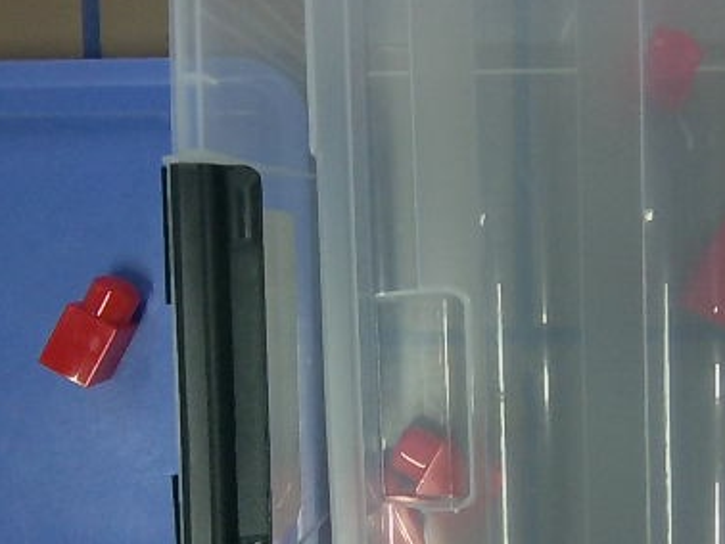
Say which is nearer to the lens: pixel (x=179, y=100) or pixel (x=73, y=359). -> pixel (x=179, y=100)
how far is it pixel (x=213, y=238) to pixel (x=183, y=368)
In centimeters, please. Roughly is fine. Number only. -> 5
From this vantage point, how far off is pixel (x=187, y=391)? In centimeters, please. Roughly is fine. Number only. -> 34
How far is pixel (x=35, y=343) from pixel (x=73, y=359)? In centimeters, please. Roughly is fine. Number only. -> 4
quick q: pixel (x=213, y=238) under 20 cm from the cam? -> no
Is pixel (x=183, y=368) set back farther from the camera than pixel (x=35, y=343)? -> no
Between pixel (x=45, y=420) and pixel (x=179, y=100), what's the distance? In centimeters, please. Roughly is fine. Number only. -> 27
